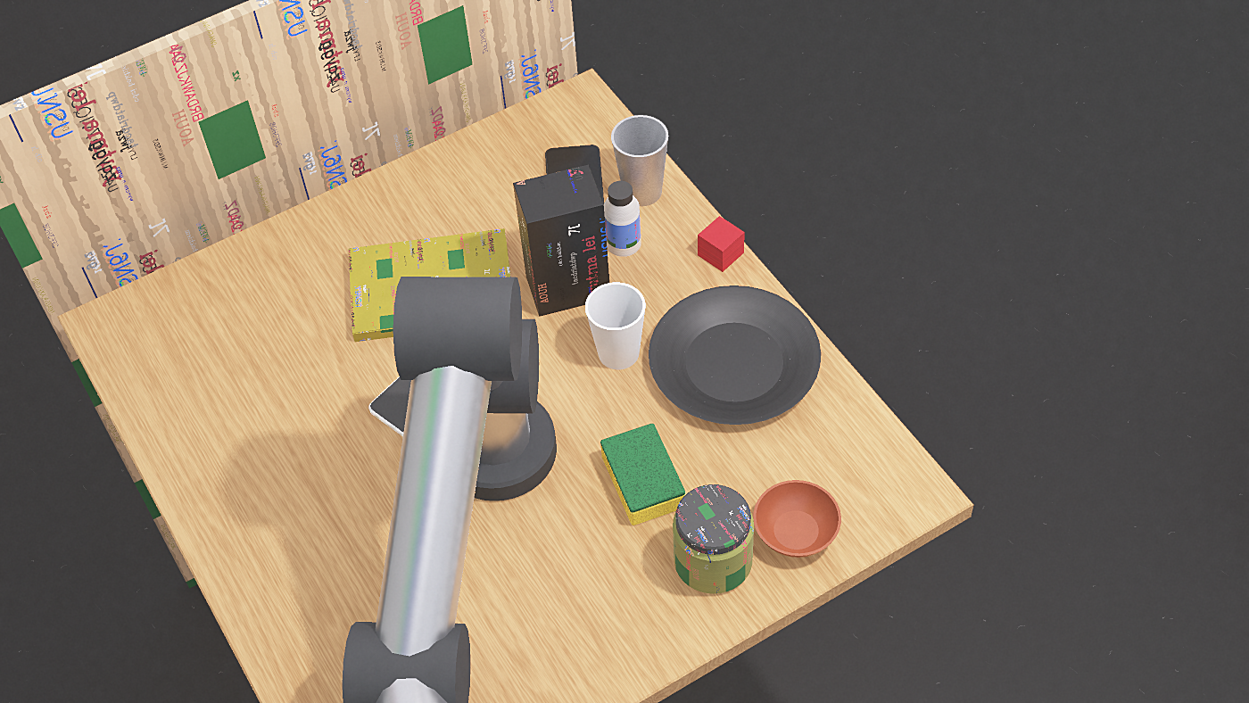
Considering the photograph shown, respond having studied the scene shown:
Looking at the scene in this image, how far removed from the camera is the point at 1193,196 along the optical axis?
3.15 m

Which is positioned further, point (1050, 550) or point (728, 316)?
point (1050, 550)

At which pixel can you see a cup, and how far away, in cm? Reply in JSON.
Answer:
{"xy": [641, 155], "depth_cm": 206.0}

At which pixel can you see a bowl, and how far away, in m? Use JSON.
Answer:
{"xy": [797, 518], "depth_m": 1.865}

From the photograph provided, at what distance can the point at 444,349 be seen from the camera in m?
1.59

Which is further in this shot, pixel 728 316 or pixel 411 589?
pixel 728 316

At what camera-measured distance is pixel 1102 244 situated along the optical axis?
309.6cm

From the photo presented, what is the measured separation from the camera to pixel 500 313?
158.9 cm

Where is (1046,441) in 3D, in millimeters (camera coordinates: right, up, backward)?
(711, -151, -2852)

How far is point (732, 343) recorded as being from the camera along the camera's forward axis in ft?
6.59

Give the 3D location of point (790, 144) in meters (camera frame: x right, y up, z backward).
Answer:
(0.322, 0.399, -3.274)

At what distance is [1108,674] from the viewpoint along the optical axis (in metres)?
2.60

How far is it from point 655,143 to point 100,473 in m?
1.30

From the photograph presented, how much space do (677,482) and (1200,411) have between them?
4.482 ft

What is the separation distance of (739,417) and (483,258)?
0.39 m

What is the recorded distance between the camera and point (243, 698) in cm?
263.5

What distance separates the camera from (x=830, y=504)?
6.071 ft

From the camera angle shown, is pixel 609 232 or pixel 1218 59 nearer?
pixel 609 232

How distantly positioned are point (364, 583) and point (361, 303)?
14.74 inches
